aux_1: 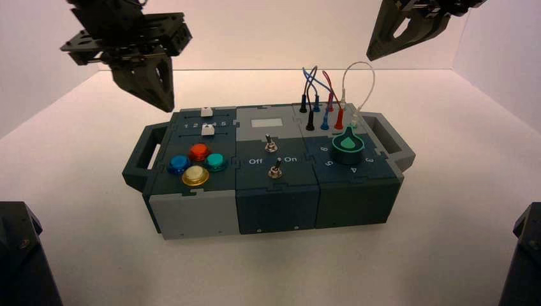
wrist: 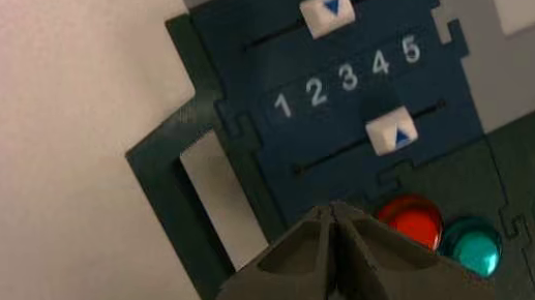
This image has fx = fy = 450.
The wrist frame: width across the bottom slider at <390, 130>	2.0 cm.
